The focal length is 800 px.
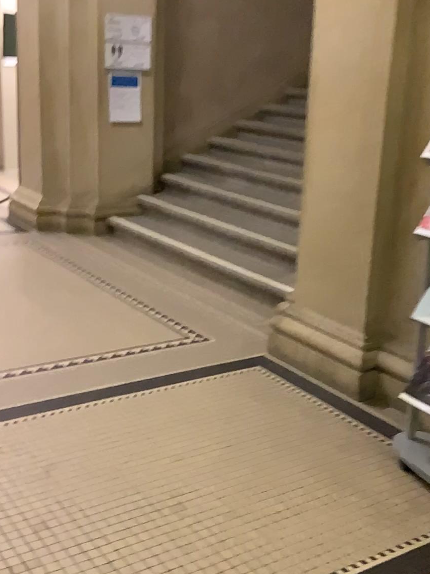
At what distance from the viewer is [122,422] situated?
3415mm

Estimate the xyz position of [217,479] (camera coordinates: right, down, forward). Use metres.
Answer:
(0.01, 0.71, 2.98)

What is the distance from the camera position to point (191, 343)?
4.34m

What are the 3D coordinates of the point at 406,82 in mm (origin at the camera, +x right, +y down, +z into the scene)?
(830, -888, 3442)

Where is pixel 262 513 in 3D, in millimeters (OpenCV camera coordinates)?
(164, 777, 2765)

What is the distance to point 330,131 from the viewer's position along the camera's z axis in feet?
12.4

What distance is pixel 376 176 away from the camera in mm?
3585

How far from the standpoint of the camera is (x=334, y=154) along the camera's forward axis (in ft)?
12.4

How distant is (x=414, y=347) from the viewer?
3380mm

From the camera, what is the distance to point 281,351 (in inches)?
165

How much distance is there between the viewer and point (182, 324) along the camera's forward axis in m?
4.62

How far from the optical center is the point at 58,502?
2779 millimetres
